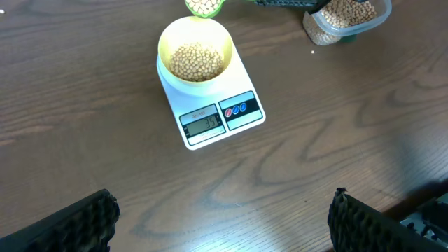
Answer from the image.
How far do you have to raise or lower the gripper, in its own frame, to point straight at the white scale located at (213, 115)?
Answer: The gripper's vertical error to the white scale located at (213, 115), expressed in its own frame, is 8.5 cm down.
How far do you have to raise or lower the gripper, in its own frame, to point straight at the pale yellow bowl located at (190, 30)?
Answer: Measured in the wrist cam image, the pale yellow bowl's vertical distance from the end effector's aim line is 4.9 cm up.
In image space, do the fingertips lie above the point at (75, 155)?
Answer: No.
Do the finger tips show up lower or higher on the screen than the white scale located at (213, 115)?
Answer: In the image, the finger tips appear lower than the white scale located at (213, 115).
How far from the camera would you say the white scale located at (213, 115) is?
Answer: Along the camera's viewing axis, the white scale is 39.7 cm out.
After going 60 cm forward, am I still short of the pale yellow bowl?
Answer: no
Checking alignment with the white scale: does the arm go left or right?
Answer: Relative to my fingers, the white scale is on my left.
